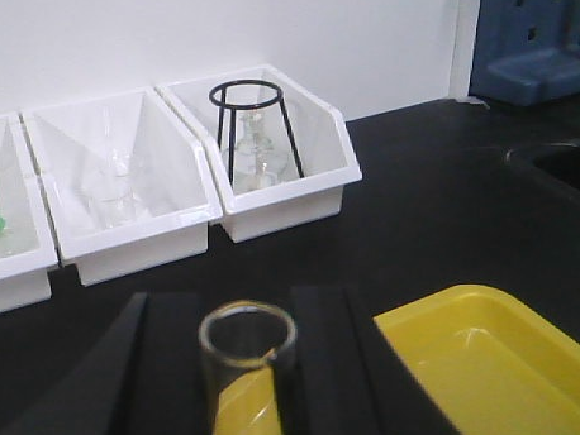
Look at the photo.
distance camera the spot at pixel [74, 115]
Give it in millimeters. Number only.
713
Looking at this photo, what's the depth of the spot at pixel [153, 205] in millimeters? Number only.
714
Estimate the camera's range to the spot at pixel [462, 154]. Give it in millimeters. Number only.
820
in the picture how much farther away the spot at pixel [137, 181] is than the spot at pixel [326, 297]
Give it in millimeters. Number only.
641
